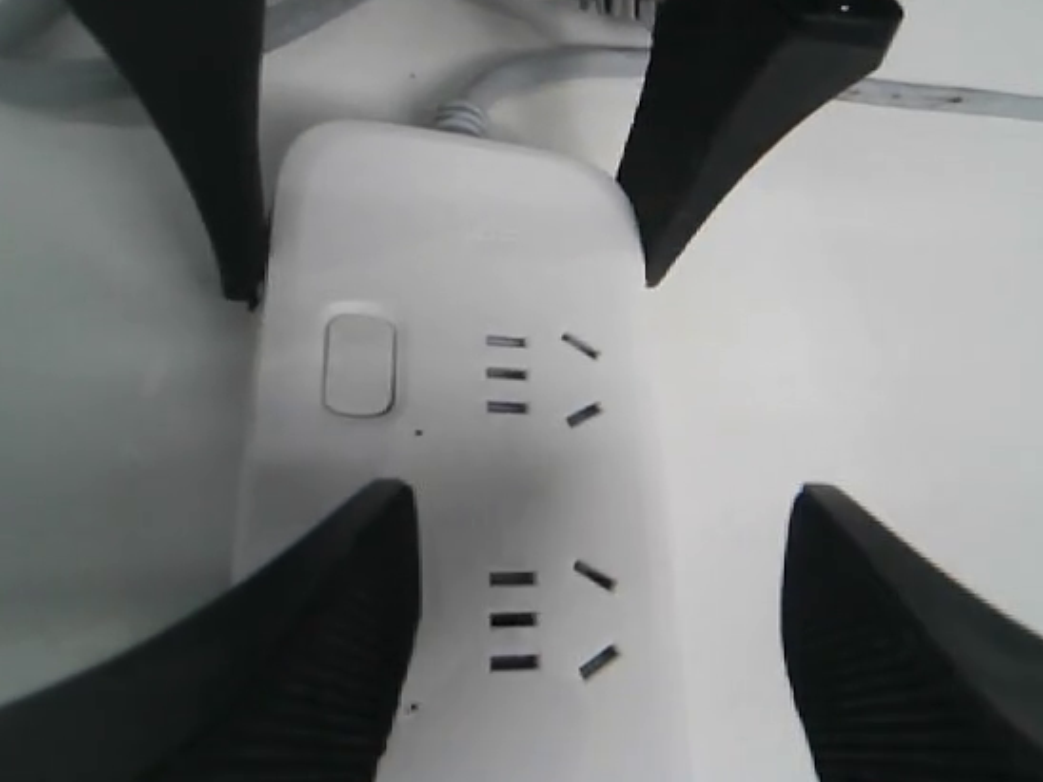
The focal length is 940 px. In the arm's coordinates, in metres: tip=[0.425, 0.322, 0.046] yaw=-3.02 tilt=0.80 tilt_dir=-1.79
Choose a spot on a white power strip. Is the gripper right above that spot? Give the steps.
White power strip: pixel (455, 278)
Going straight down, the gripper lands at: (540, 615)
Error right in the image ≈ -0.016 m
Error up in the image ≈ 0.055 m
Image right, in the arm's axes = (cos(yaw), sin(yaw)) = (cos(-3.02), sin(-3.02)) = (-0.993, -0.121)
Image up, in the arm's axes = (-sin(yaw), cos(yaw)) = (0.121, -0.993)
Move = error right * image right + error up * image up = -0.016 * (-0.993, -0.121) + 0.055 * (0.121, -0.993) = (0.023, -0.053) m
Goal = tip + move = (0.425, 0.322) + (0.023, -0.053) = (0.448, 0.269) m
Distance to move = sqrt(0.023^2 + (-0.053)^2) = 0.058 m
Lined up (within 0.02 m)? 0.058 >= 0.02, so no
